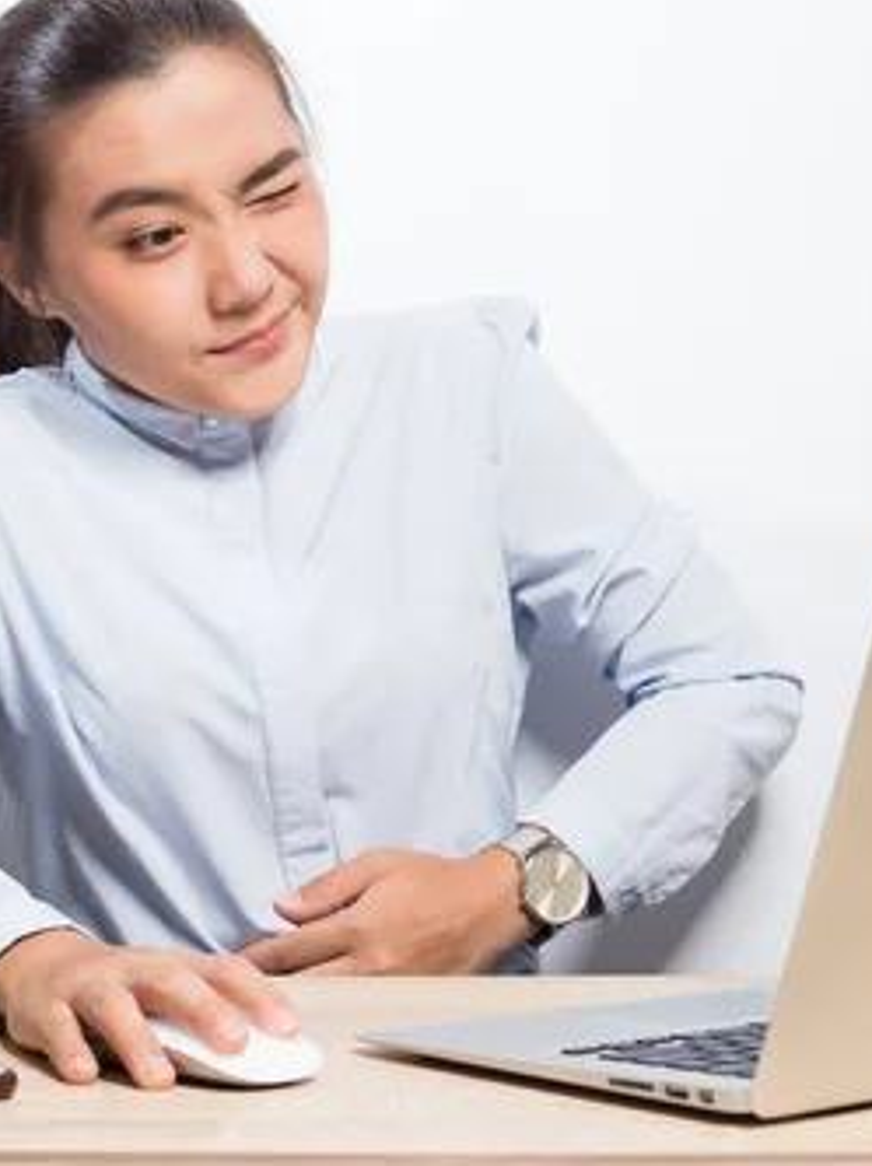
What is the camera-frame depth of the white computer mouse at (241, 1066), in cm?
109.5
